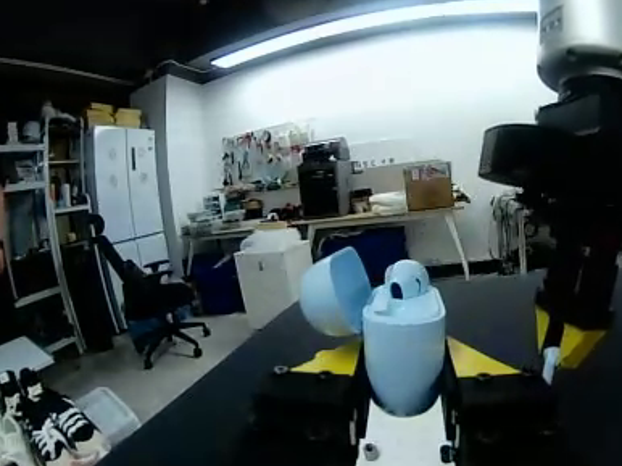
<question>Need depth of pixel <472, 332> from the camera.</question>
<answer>Around 416 mm.</answer>
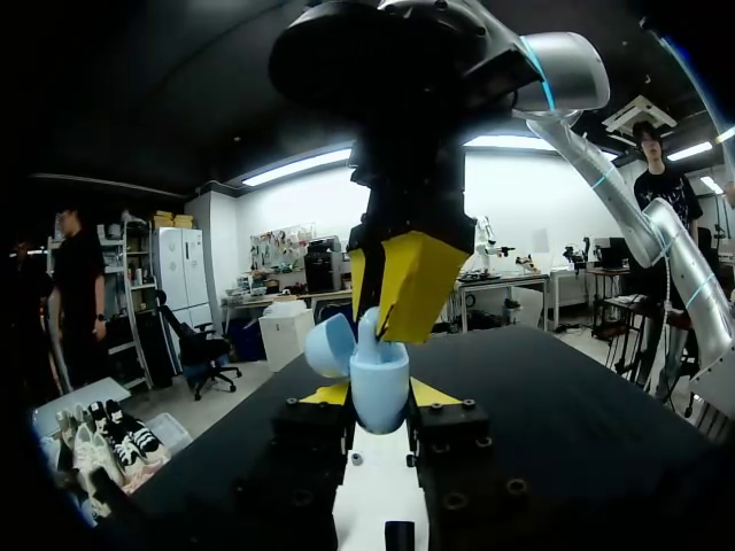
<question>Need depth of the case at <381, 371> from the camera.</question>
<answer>Around 89 mm.</answer>
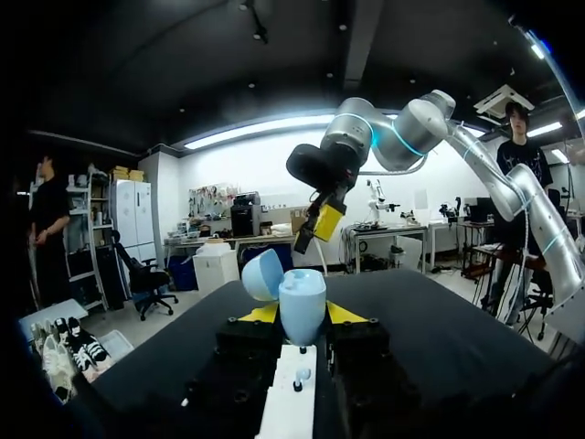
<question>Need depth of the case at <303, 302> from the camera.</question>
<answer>Around 88 mm.</answer>
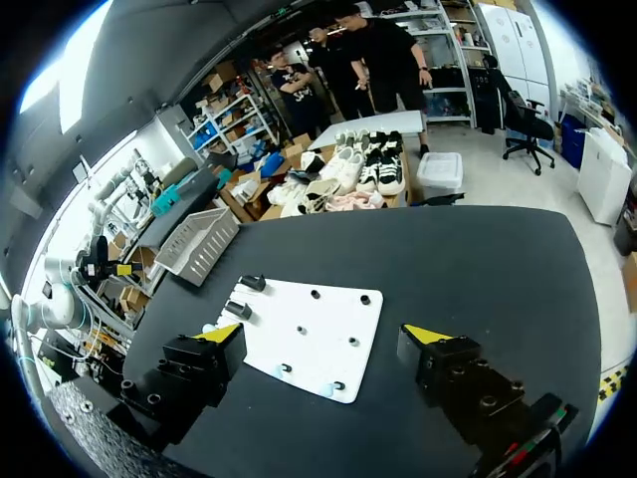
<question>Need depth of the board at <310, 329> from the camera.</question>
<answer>Around 288 mm.</answer>
